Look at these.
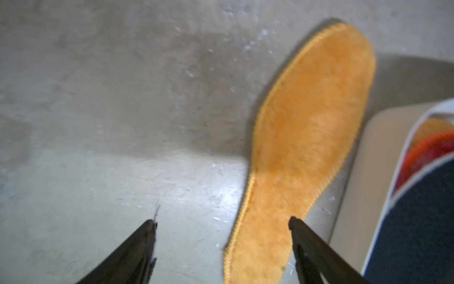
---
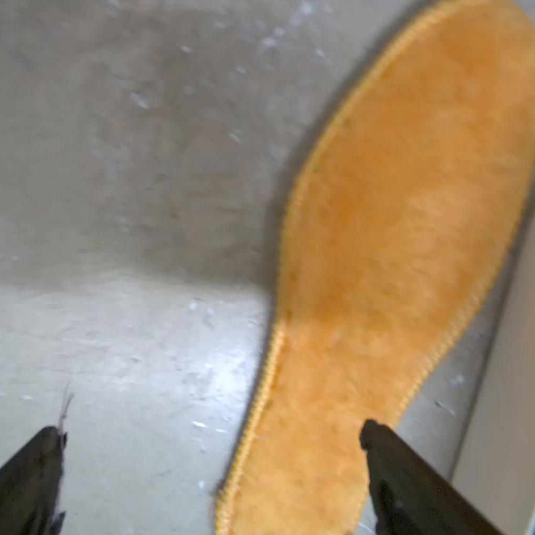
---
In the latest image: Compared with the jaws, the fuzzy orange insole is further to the right in the image.
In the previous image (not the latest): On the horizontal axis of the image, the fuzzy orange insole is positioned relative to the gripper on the right.
